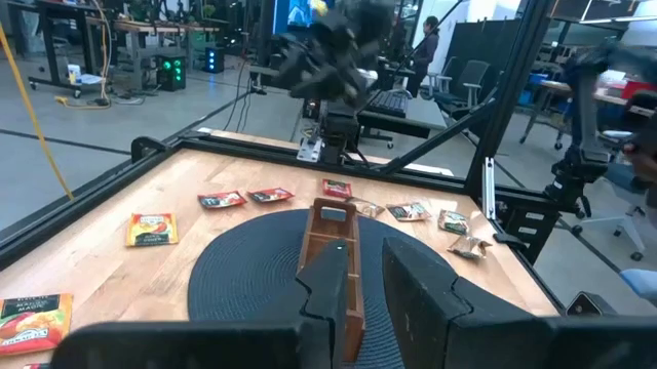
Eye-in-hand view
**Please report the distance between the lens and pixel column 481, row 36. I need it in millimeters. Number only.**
3826

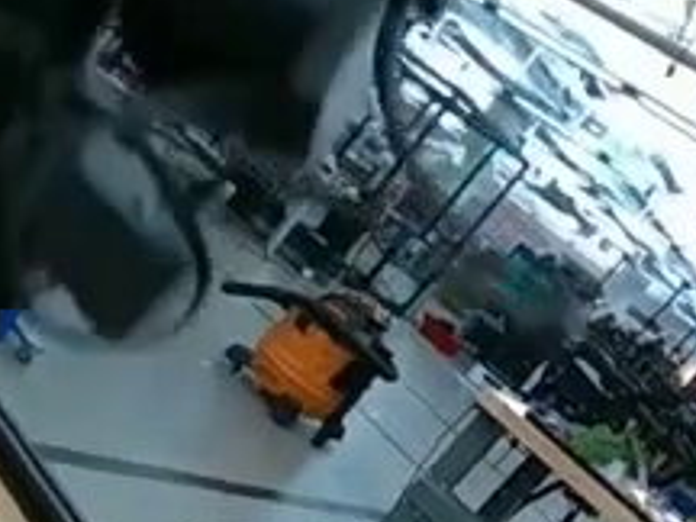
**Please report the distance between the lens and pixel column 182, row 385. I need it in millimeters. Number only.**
3666

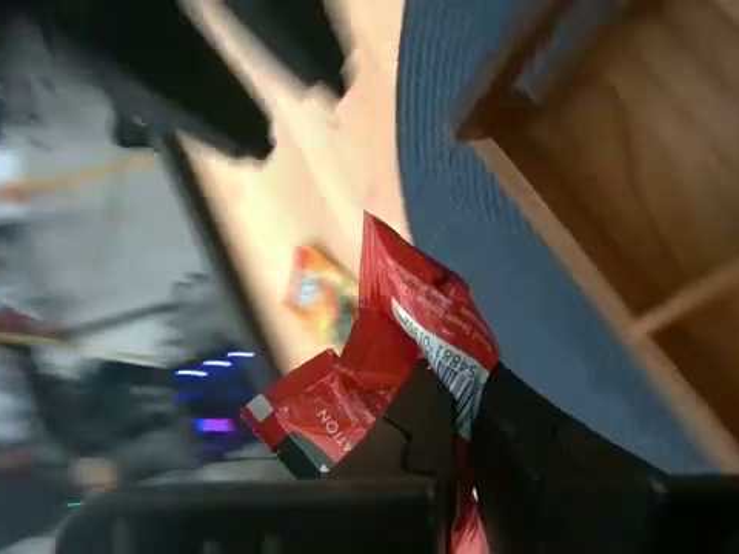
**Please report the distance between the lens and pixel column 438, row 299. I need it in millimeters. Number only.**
94

